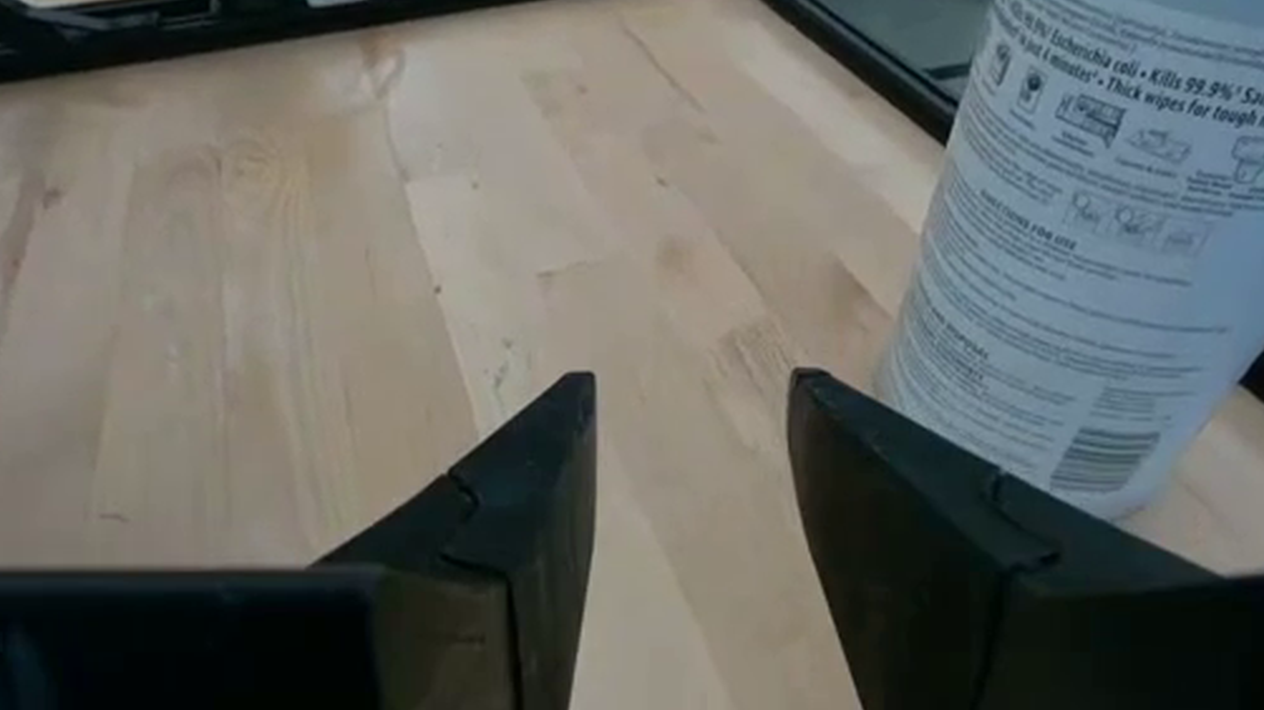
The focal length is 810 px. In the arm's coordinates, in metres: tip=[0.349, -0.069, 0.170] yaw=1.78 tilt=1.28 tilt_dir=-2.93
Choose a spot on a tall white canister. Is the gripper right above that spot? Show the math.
Tall white canister: pixel (1162, 134)
Going straight down, the gripper lands: below the image
Offset right in the image ~ 0.116 m
Offset up in the image ~ 0.090 m
Image right, in the arm's axes = (cos(yaw), sin(yaw)) = (cos(1.78), sin(1.78)) = (-0.208, 0.978)
Image up, in the arm's axes = (-sin(yaw), cos(yaw)) = (-0.978, -0.208)
Move = offset right * image right + offset up * image up = 0.116 * (-0.208, 0.978) + 0.090 * (-0.978, -0.208) = (-0.112, 0.095) m
Goal = tip + move = (0.349, -0.069) + (-0.112, 0.095) = (0.237, 0.026) m
Distance to move = sqrt((-0.112)**2 + 0.095**2) = 0.147 m
Lined up (within 0.02 m)? 0.147 >= 0.02, so no
